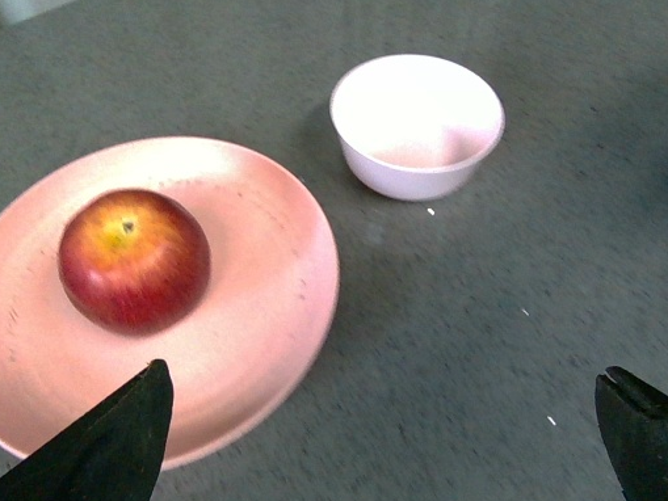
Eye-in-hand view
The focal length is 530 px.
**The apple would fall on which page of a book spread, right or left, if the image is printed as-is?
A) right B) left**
B

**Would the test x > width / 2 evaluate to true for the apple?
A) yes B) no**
B

